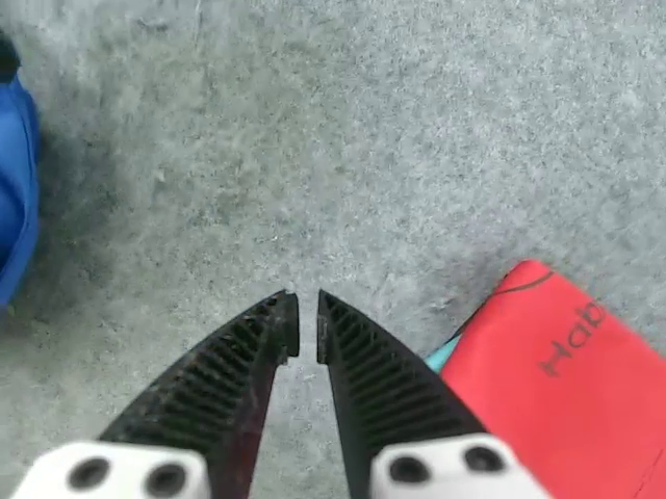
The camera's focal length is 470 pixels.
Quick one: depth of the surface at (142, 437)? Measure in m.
0.082 m.
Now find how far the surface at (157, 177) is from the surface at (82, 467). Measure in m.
0.199 m.
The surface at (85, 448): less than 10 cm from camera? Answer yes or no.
Yes.
